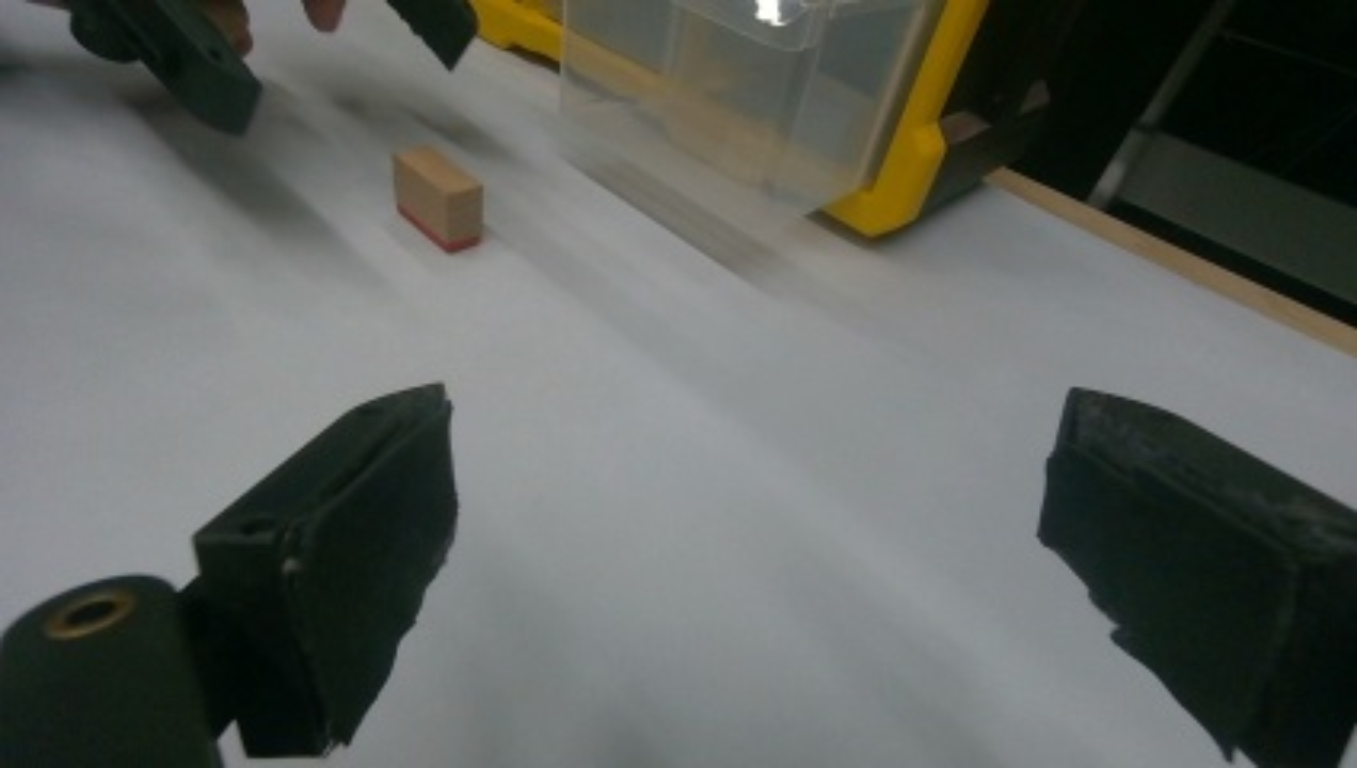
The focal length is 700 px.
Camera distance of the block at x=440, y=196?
23.5 centimeters
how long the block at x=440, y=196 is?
3.9 centimeters
